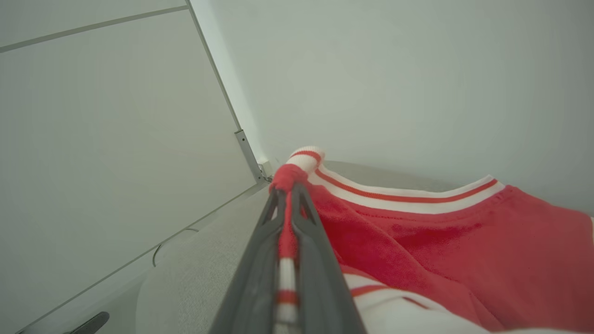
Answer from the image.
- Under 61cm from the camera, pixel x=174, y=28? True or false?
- false
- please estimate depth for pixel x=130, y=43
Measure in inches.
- Depth: 31.1in.
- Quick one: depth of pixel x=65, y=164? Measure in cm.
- Estimated at 72.4cm.
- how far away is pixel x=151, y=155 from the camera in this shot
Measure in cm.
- Pixel x=151, y=155 sits about 88.9cm away.
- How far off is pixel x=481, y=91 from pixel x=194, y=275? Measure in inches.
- About 24.3in.
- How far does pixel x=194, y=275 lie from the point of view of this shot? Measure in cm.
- 40.9cm, roughly.
